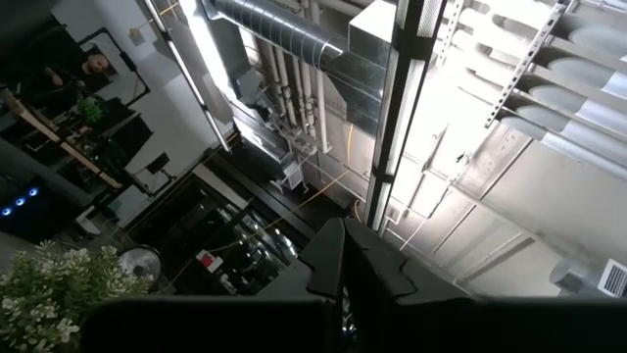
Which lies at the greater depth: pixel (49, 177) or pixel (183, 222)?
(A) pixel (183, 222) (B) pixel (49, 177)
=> A
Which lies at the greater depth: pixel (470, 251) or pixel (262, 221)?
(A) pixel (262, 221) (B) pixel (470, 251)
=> A
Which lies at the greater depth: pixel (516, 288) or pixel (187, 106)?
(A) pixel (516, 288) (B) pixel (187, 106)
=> B
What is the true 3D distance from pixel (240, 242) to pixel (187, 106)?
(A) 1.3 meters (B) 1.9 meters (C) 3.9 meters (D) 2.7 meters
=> B
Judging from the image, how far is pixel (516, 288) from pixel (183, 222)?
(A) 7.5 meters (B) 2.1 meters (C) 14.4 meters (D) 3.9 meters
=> D
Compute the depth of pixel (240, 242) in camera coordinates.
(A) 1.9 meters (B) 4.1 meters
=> B
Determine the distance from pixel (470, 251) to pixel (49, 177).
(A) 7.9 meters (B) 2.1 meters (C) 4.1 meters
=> C
